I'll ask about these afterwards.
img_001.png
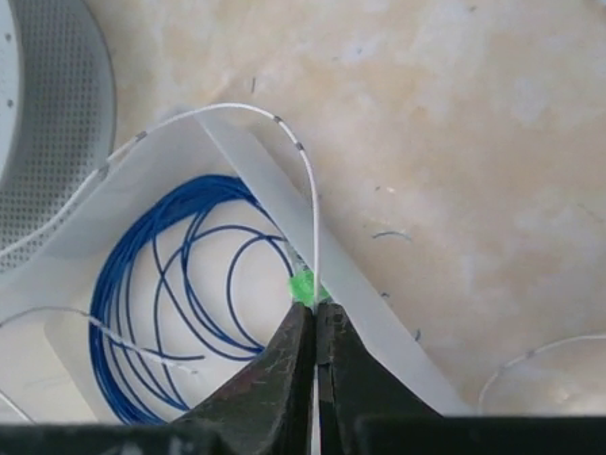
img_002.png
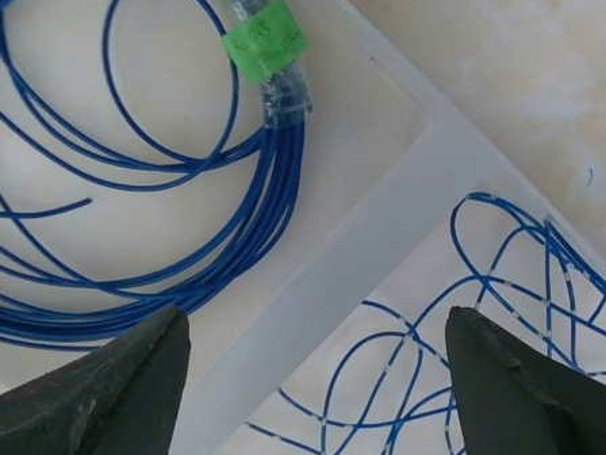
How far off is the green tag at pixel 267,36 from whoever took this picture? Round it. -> 16 cm.
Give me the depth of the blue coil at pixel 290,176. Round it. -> 18 cm.
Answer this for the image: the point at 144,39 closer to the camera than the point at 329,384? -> Yes.
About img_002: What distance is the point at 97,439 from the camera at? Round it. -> 9 cm.
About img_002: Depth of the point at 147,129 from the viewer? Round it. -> 18 cm.
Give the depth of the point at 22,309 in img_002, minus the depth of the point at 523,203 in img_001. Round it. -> -5 cm.
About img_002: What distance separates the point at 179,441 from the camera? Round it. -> 22 cm.
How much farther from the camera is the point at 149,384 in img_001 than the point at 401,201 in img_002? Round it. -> 12 cm.
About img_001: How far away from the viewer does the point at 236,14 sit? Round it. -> 30 cm.
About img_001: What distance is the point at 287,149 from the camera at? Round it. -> 29 cm.
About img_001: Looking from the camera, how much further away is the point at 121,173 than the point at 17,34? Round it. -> 5 cm.
